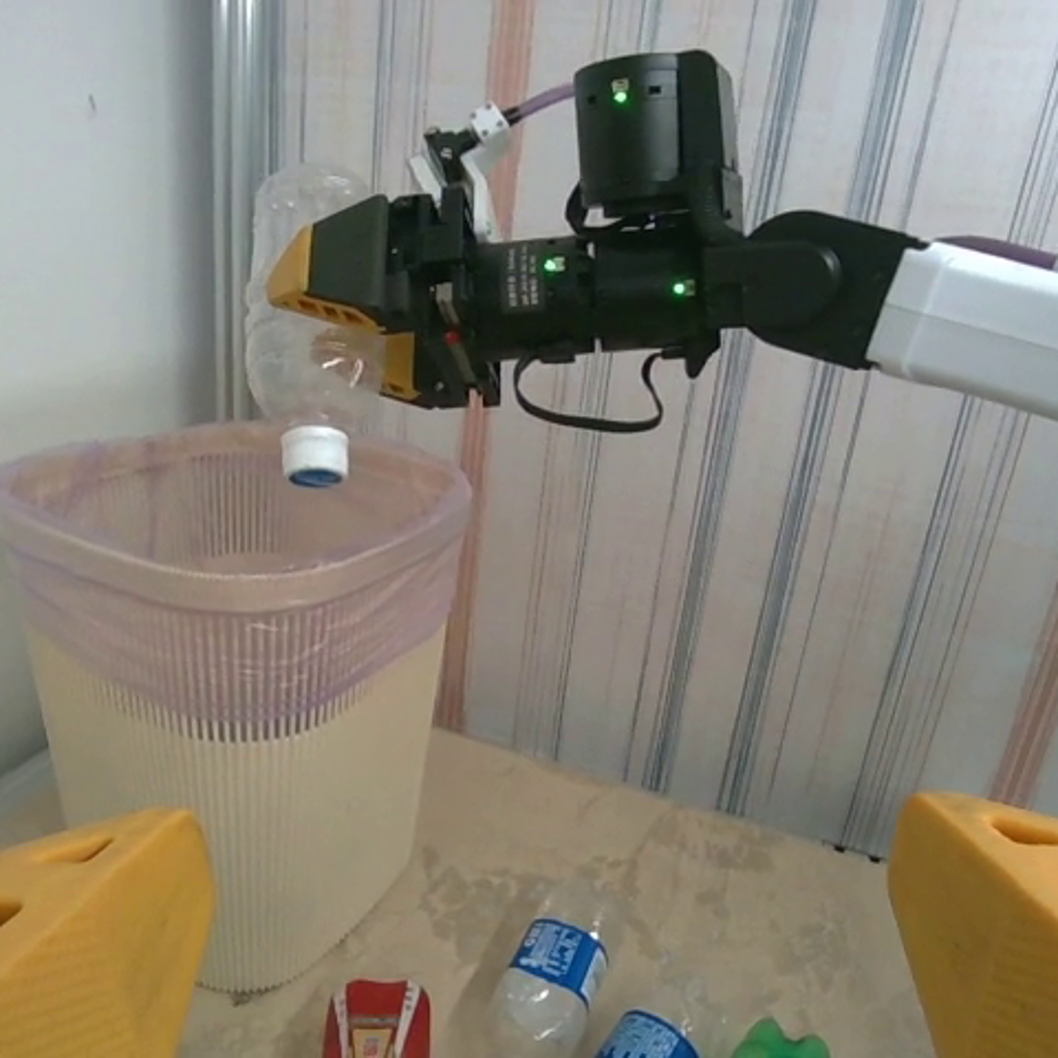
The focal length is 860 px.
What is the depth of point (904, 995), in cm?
59.5
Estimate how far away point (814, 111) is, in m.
0.64
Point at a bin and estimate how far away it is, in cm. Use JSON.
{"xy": [232, 627], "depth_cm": 42.9}
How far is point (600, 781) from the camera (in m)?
0.79
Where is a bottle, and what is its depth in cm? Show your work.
Location: (547, 990)
Opposite edges: (514, 958), (597, 989)
Size in pixels = √((597 - 514)² + (989 - 958)²) = 89 px
True size ≈ 5.3 cm
Depth = focal length · true size / size in pixels = 860 · 5.3 / 89 = 51.2 cm
